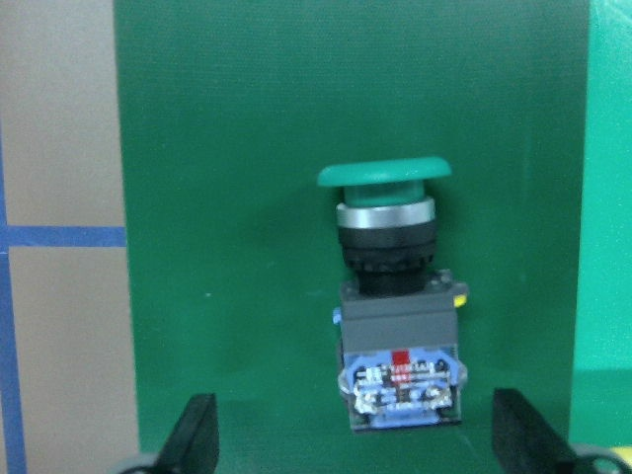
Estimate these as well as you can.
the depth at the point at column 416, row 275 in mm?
134 millimeters from the camera.

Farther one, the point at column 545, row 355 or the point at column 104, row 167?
The point at column 104, row 167 is more distant.

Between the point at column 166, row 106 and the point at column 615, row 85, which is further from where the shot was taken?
The point at column 615, row 85 is further.

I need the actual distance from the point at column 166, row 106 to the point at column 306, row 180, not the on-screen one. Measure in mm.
I get 50 millimeters.

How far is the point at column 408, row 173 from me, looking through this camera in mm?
That's 130 millimeters.

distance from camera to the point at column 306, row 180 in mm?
Roughly 149 millimeters from the viewpoint.

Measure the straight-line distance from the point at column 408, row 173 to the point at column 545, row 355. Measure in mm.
About 81 millimeters apart.

